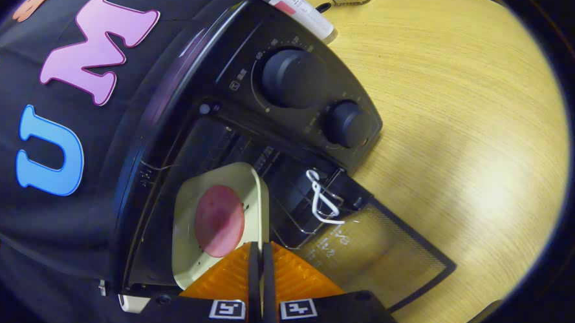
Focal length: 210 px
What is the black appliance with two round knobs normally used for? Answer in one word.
Cooking
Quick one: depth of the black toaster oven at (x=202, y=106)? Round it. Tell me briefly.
Roughly 9 cm from the viewpoint.
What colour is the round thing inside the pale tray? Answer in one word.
Pink
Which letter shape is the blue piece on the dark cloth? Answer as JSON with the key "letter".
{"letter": "U"}
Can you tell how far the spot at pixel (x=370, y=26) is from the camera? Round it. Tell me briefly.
Somewhere near 27 cm.
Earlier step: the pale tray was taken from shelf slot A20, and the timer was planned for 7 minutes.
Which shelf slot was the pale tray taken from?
The pale tray was taken from shelf slot A20.
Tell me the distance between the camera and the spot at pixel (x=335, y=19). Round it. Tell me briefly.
35 cm or so.
